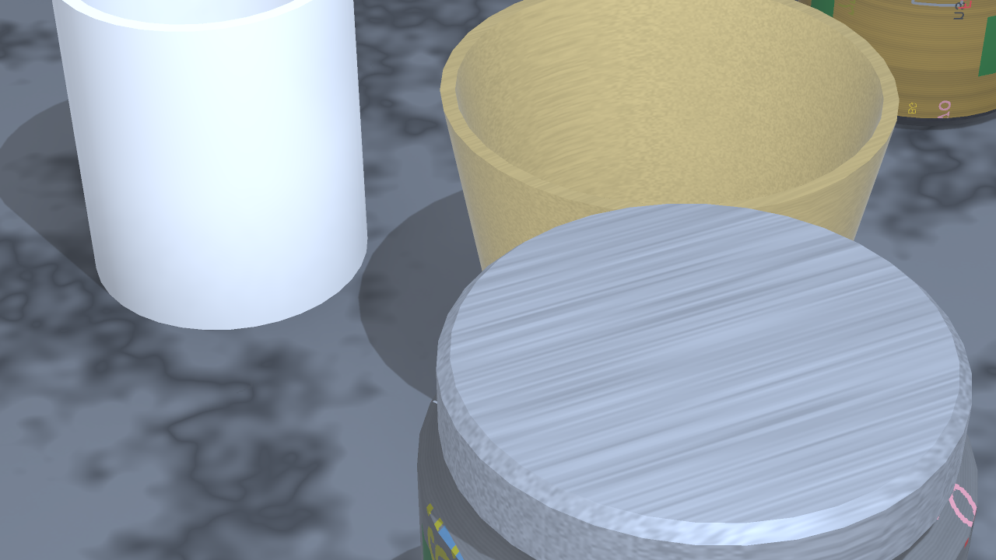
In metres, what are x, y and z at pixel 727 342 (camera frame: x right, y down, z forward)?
(0.033, 0.009, 0.274)

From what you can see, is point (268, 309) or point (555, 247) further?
point (268, 309)

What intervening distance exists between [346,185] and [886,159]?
147 mm

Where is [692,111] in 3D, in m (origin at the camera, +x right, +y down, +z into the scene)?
(0.043, -0.037, 0.427)

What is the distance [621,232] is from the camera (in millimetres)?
296

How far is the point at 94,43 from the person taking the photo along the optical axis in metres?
0.41

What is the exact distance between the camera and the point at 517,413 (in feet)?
0.86

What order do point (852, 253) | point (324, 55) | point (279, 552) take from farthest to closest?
point (324, 55)
point (279, 552)
point (852, 253)

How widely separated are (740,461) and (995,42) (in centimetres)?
27.2

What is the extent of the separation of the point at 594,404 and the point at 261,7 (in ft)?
0.74

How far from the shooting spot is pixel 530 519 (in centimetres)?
25.5

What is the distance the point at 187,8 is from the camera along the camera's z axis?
46.2 cm

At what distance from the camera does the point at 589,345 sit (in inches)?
10.79

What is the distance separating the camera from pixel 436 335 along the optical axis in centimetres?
44.1

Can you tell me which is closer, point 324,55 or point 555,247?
point 555,247

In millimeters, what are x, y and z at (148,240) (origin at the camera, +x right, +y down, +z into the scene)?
(-78, -9, 432)

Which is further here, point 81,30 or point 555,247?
point 81,30

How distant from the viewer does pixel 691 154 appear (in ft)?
1.42

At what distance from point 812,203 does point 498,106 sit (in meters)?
0.08

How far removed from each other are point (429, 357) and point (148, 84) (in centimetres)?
8.8

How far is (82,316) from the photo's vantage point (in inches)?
17.62

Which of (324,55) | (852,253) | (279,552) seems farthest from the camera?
(324,55)

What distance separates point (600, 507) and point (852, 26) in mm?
279
